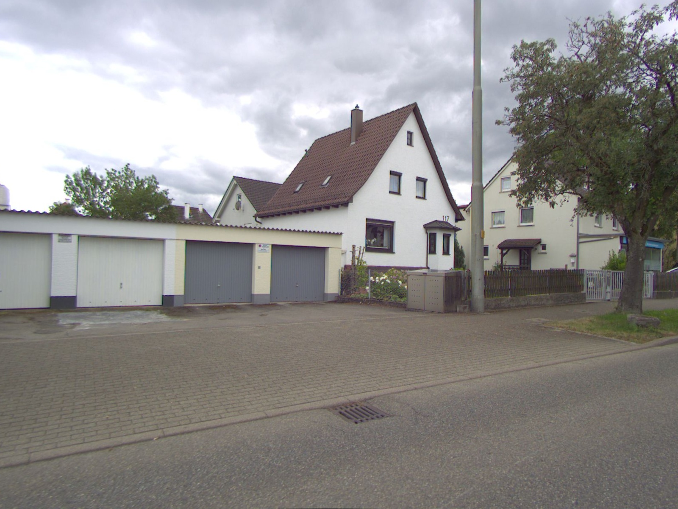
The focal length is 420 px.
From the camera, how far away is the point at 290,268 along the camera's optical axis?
16192 millimetres

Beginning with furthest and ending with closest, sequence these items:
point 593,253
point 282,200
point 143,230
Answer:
point 593,253, point 282,200, point 143,230

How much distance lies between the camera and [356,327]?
874 cm

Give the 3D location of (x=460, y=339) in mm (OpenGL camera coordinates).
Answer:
(2286, -1550, -7936)

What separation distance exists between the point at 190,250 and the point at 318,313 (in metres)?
5.46

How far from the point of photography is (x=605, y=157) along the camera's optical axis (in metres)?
11.3

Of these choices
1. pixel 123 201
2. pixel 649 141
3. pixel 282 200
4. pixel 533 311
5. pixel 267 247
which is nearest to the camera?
pixel 649 141

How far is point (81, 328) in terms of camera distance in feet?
27.4

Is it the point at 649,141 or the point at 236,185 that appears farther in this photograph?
the point at 236,185

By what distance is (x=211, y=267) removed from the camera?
47.9 feet

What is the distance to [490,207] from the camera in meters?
34.2

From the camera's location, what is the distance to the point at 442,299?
12.0 m

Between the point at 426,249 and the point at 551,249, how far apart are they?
39.0ft

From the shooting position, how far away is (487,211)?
113 feet

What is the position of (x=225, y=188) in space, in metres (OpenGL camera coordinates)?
(-11.30, 6.34, -41.27)

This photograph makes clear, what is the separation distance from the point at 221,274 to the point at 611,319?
11680mm

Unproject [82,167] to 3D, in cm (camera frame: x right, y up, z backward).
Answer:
(-2743, 892, -4407)

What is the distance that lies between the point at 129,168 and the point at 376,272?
123ft

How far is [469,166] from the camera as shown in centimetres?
1228

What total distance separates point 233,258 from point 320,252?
361 cm

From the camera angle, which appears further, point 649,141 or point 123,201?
point 123,201

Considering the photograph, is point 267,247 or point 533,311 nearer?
point 533,311

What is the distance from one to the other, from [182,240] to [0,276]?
16.3ft
